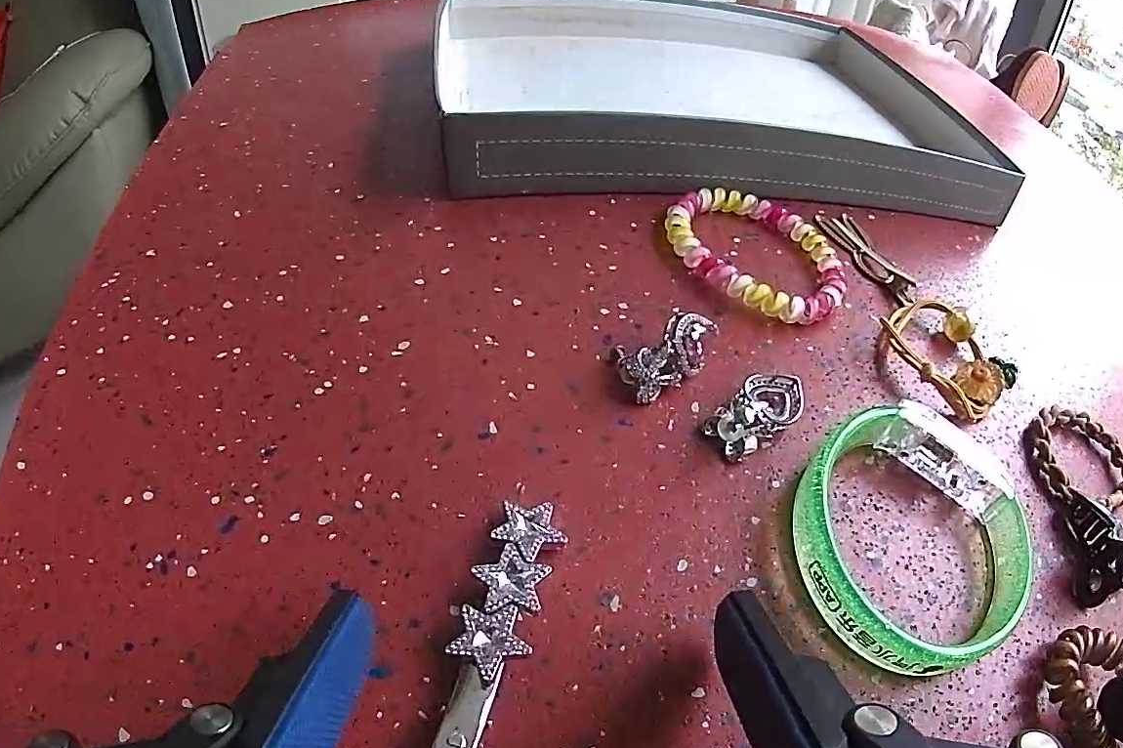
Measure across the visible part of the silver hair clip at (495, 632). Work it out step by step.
Real size ≈ 1.5 cm
Edges: (460, 621), (529, 644)
Size in pixels = √((529 − 460)² + (644 − 621)²) = 73 px
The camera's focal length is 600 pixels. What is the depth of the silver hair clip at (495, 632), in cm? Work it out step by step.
Depth = focal length × real size ÷ size in pixels = 600 × 1.5 ÷ 73 = 12.3 cm
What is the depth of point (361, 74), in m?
0.298
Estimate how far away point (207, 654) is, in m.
0.121
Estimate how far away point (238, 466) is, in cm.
15.0
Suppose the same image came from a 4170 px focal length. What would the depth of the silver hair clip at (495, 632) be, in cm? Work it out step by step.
Depth = focal length × real size ÷ size in pixels = 4170 × 1.5 ÷ 73 = 85.7 cm
